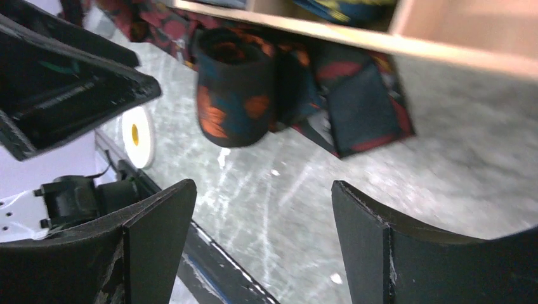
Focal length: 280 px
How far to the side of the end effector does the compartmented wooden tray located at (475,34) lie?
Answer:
right: 112 millimetres
